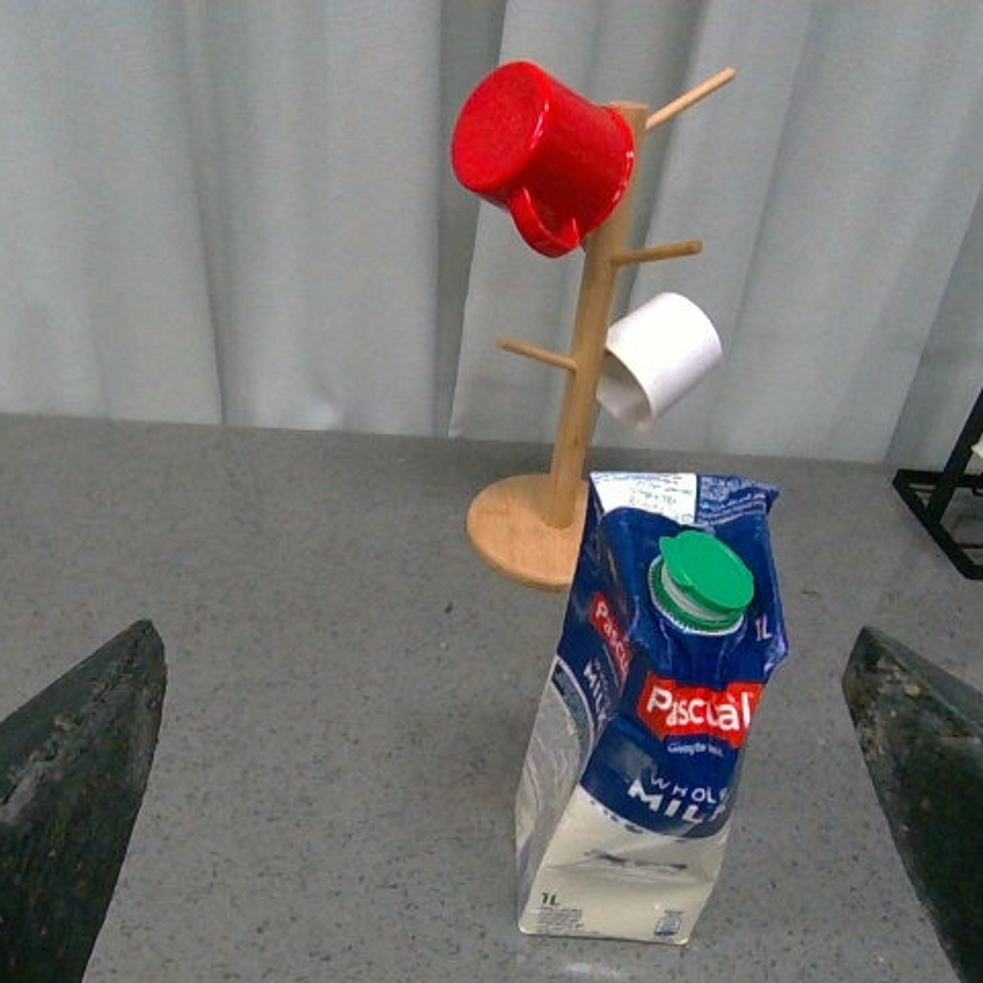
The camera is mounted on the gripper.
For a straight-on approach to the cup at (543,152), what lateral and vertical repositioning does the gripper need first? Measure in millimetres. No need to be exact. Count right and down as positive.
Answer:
(+48, -18)
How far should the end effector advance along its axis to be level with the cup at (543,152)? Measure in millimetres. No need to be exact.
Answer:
338
